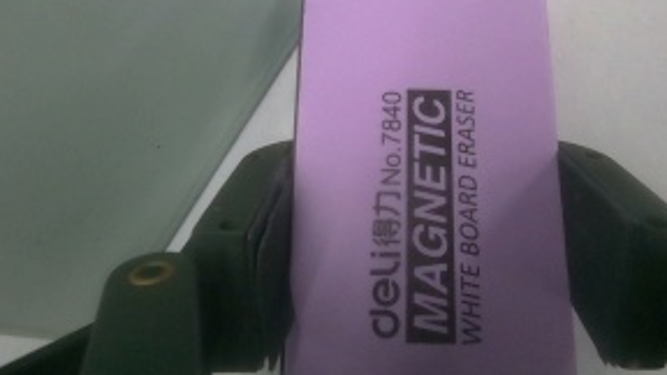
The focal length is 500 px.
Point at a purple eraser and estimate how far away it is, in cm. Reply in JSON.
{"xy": [431, 339], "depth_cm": 7.6}
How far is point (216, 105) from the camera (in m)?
0.116
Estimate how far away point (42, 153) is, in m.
0.086
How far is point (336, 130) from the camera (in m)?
0.084
